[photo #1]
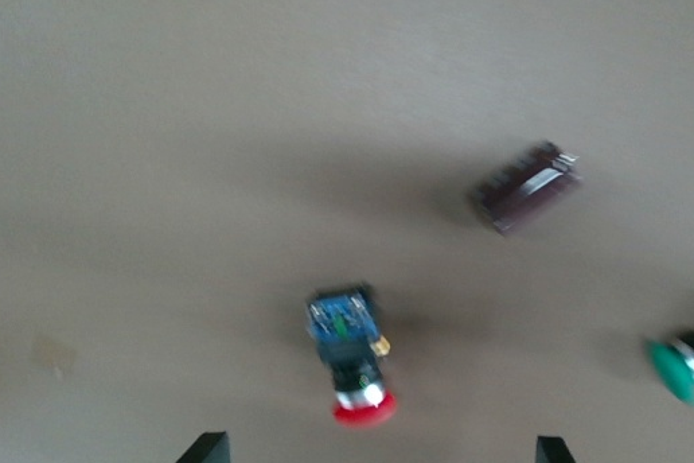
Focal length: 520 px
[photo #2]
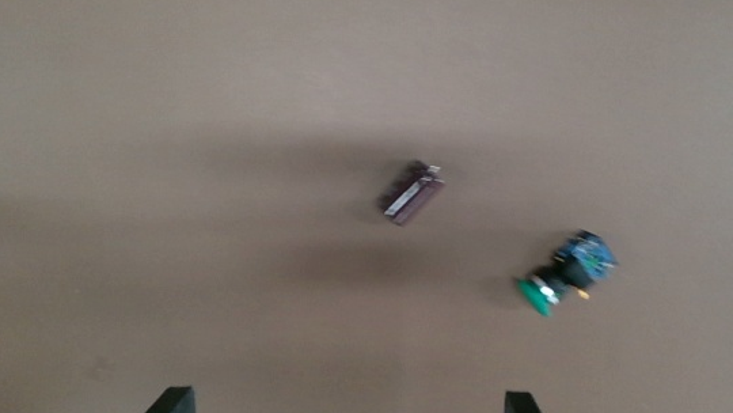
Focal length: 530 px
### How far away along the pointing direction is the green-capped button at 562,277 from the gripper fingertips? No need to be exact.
approx. 11 inches

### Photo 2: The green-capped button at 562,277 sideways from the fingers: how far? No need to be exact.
6 inches right

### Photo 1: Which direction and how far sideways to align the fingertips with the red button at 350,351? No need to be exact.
1 inch left

